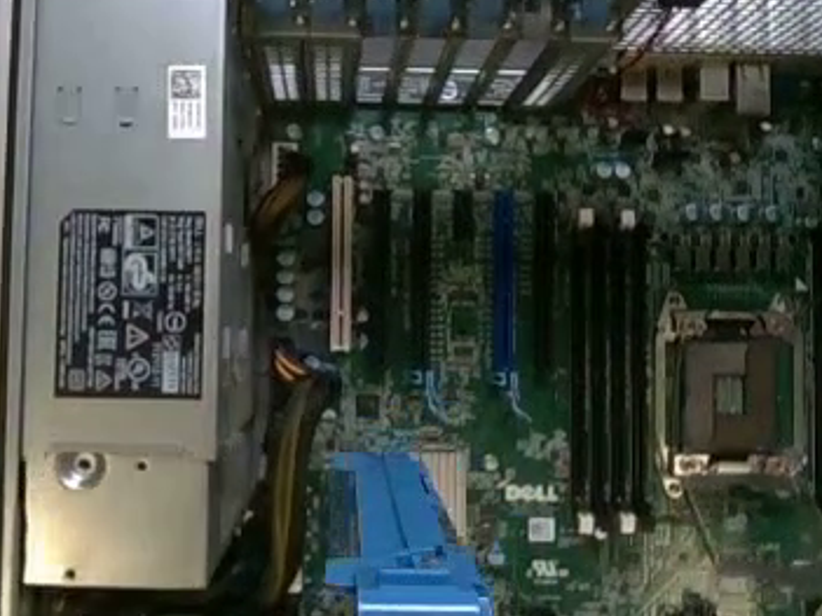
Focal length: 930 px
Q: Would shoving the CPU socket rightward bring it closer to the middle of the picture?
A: no
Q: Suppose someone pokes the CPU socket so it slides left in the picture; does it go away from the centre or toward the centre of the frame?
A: toward the centre
